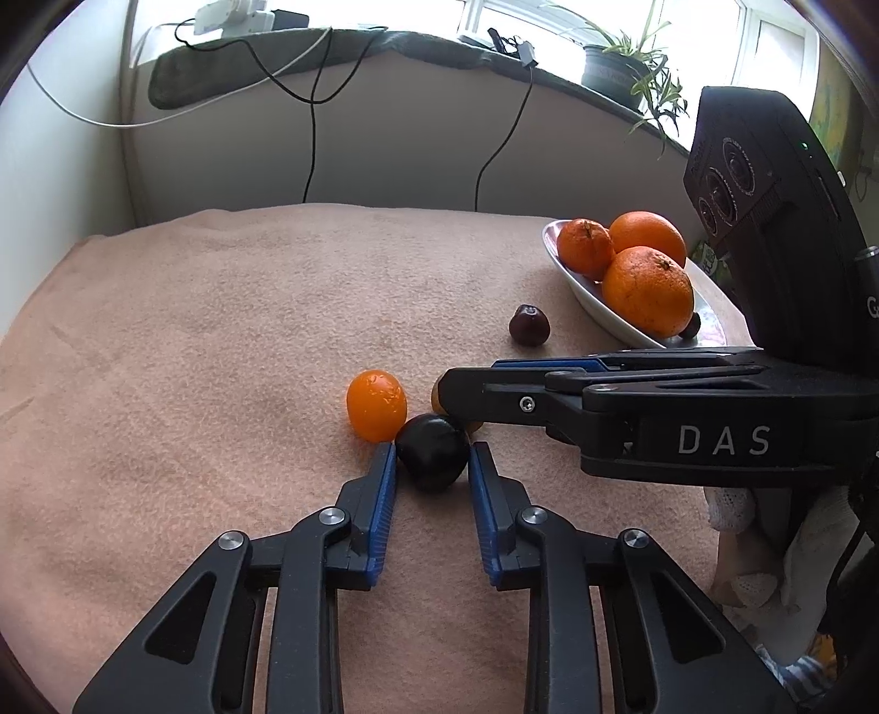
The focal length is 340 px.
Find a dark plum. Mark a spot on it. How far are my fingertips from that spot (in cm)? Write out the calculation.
Where the fingertips would meet: at (432, 452), depth: about 13.1 cm
Dark plum: at (433, 451), depth: about 11.3 cm
Forward = object depth - fingertip depth = 11.3 - 13.1 = -1.8 cm
Right of the fingertips: about 0.0 cm
Down from the fingertips: about -0.5 cm
Distance = sqrt(forward^2 + right^2 + down^2) = sqrt((-1.8)^2 + 0.0^2 + (-0.5)^2) = 1.9 cm
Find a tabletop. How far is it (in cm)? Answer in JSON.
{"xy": [220, 330], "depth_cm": 15.5}
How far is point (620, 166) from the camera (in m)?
0.46
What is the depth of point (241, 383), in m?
0.14
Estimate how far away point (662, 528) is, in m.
0.12
